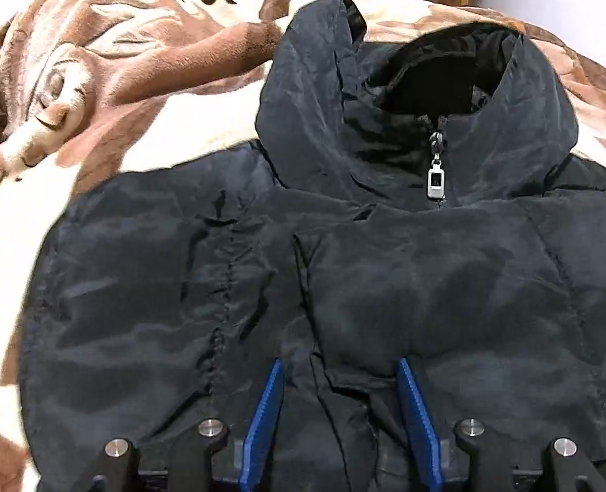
the camera and the bed seen at (103, 75) less than 800 mm apart? (Y/N) Y
Let me know whether the spot at (286, 6) is farther from the camera than 320 mm. (Y/N) Y
Which one is closer to the lens, the spot at (99, 218) or the spot at (152, 306), in this image? spot at (152, 306)
Does the spot at (362, 427) or the dark navy puffer jacket seen at (447, 261) sit farther from the camera? dark navy puffer jacket seen at (447, 261)
Which is farther from the spot the photo was taken from, the spot at (444, 127) or the spot at (198, 451)? spot at (444, 127)
How far does the camera sit from the spot at (336, 459), in mm? Roughly is fine. Leave out the unit. 87
